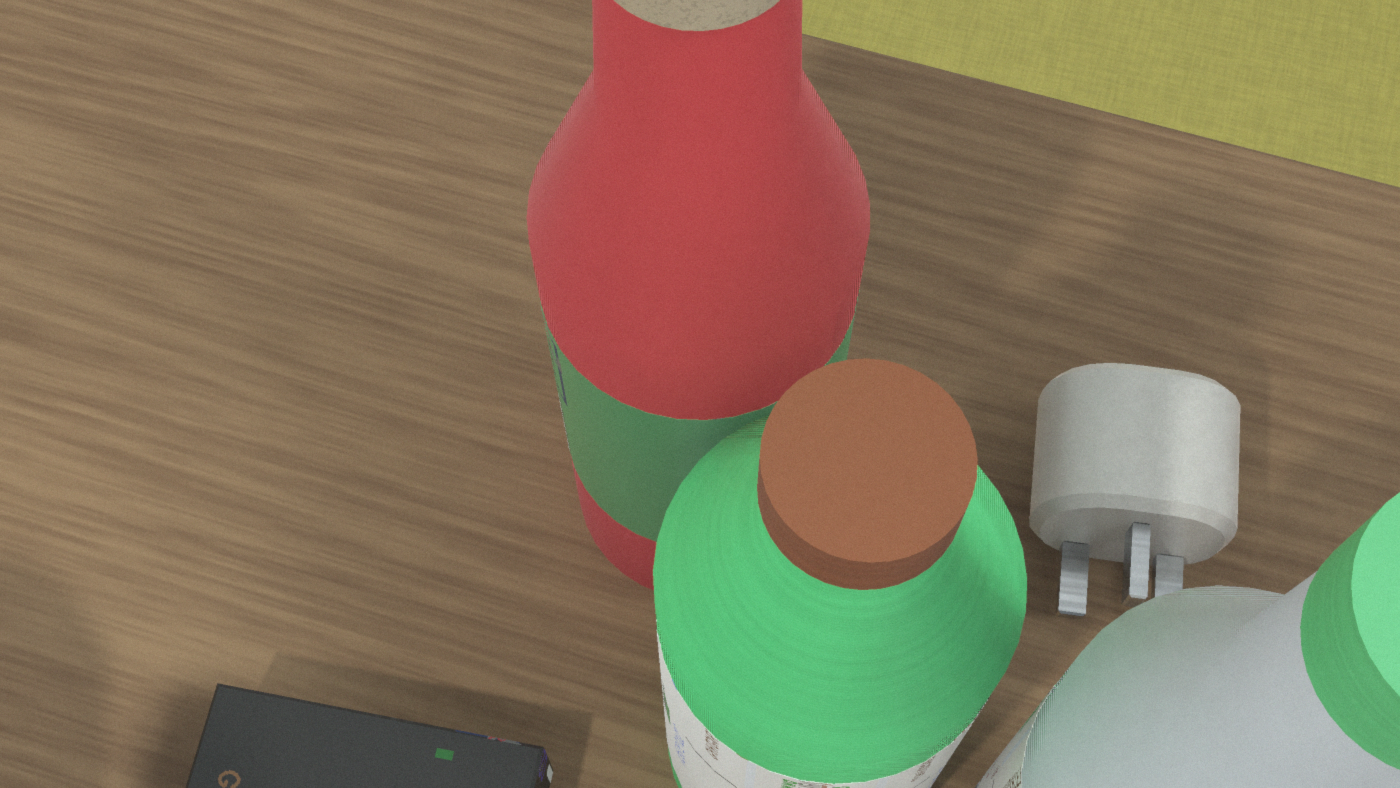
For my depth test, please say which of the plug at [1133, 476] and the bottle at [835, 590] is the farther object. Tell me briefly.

The plug.

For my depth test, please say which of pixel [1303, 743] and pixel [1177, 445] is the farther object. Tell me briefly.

Pixel [1177, 445].

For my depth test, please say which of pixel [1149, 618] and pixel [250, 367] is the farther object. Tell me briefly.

Pixel [250, 367].

